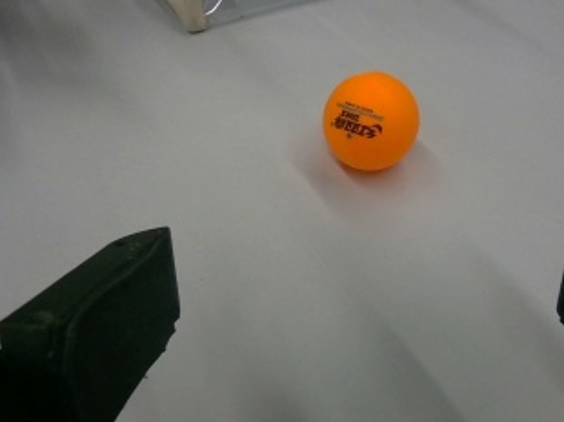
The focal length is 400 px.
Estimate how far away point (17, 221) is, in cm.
15.3
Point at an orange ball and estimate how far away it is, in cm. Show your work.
Location: (370, 122)
Edge pixels: (326, 136), (418, 105)
Apparent size = √((418 − 326)² + (136 − 105)²) = 97 px
True size ≈ 3.7 cm
Distance = focal length × true size / apparent size = 400 × 3.7 / 97 = 15.3 cm
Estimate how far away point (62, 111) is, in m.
0.190
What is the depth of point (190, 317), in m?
0.134
